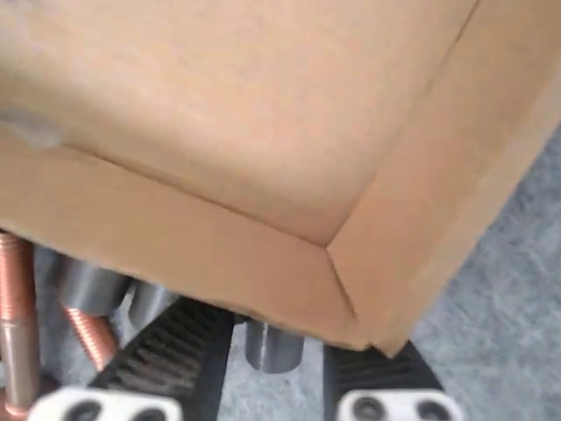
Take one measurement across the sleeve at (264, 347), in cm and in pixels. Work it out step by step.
Actual size ≈ 1.8 cm
Edges: (245, 341), (301, 359)
Size in pixels = √((301 - 245)² + (359 - 341)²) = 59 px
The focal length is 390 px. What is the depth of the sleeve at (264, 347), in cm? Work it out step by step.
Distance from the camera = focal length × actual size / size in pixels = 390 × 1.8 / 59 = 11.9 cm
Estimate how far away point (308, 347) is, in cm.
12.3
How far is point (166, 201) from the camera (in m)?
0.099
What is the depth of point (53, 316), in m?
0.120
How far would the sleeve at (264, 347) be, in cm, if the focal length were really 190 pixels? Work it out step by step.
Distance from the camera = focal length × actual size / size in pixels = 190 × 1.8 / 59 = 5.8 cm
